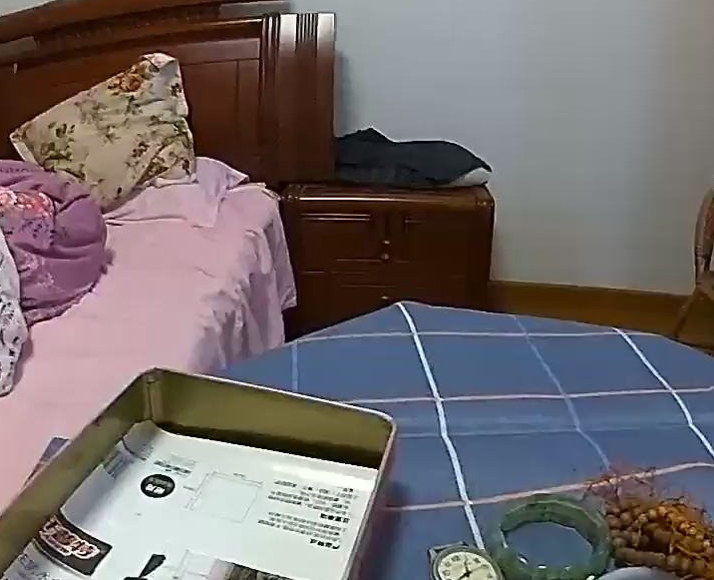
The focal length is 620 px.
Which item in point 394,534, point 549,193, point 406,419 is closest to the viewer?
point 394,534

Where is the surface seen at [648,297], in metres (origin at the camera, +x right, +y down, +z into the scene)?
(1.045, -0.012, 2.048)

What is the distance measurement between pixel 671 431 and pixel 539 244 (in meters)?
1.69

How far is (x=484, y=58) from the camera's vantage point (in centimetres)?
178.0

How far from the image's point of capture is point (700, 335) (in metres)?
1.52

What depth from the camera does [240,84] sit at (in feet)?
5.20

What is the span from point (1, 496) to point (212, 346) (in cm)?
42.7

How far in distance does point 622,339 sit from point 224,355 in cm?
62.7

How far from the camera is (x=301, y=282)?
1.61m

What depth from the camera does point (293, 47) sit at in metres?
1.57

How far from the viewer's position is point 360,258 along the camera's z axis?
1.59 m

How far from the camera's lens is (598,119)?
6.028 feet

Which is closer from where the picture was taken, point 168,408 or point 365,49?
point 168,408

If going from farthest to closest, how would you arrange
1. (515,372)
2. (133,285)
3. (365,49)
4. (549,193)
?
(549,193), (365,49), (133,285), (515,372)

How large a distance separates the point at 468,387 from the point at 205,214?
1.06m

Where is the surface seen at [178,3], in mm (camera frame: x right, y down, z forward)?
(-485, -838, 1569)

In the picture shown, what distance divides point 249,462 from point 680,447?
10.87 inches

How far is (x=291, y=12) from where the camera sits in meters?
1.70

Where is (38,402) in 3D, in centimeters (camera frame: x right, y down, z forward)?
(-39.0, 12.2, 67.3)

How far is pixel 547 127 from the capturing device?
73.00 inches

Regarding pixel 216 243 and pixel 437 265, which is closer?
pixel 216 243

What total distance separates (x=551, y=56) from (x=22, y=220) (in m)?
1.56

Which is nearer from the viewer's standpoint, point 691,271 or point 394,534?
point 394,534
